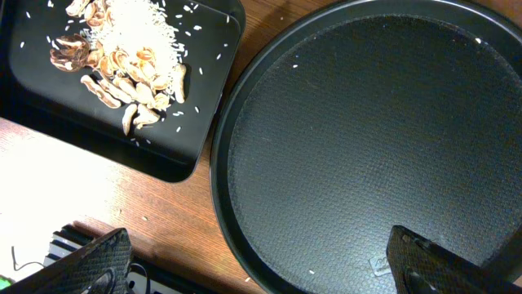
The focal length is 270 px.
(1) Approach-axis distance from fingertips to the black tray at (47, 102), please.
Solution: 22.1 cm.
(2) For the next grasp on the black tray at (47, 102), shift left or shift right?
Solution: Left.
